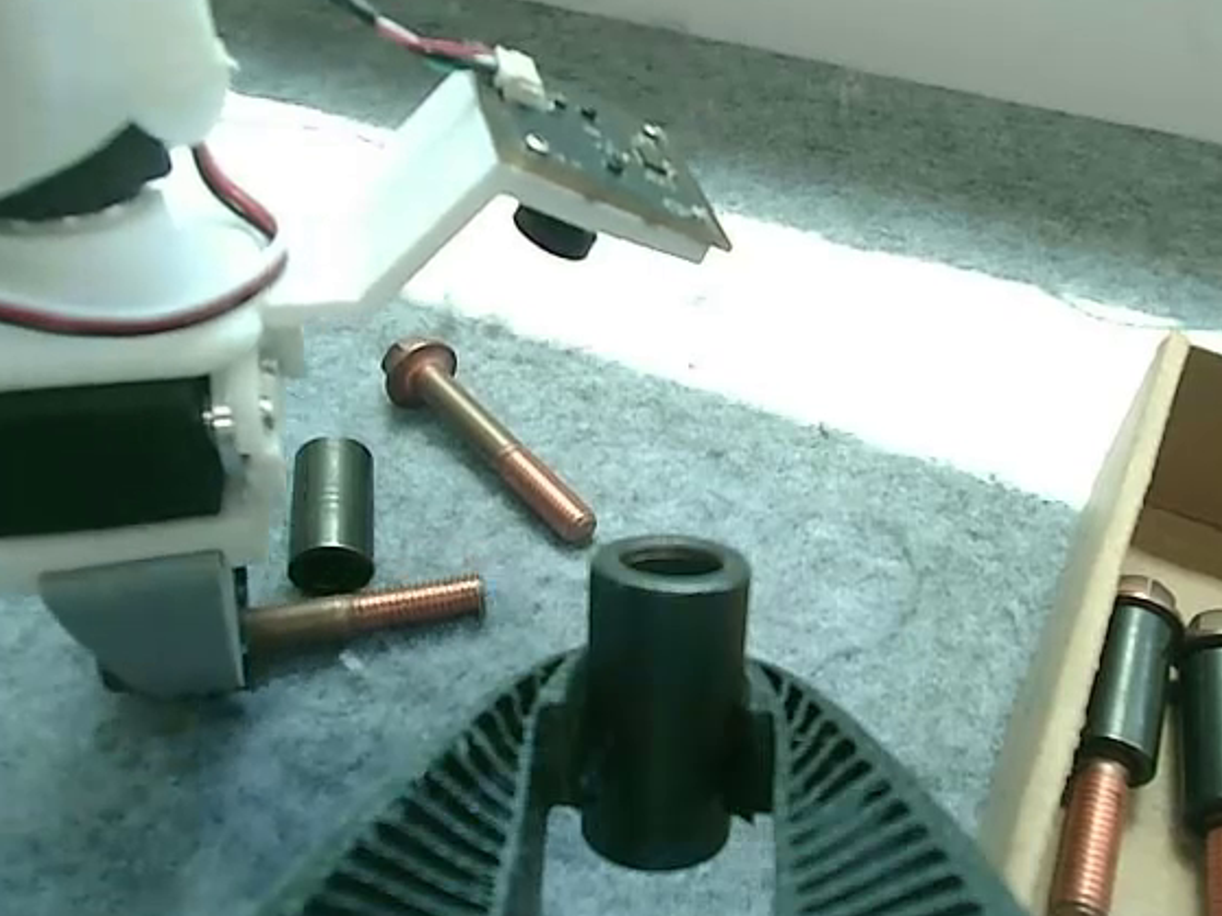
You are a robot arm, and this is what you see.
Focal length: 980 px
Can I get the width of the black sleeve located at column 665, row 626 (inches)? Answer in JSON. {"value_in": 0.8}
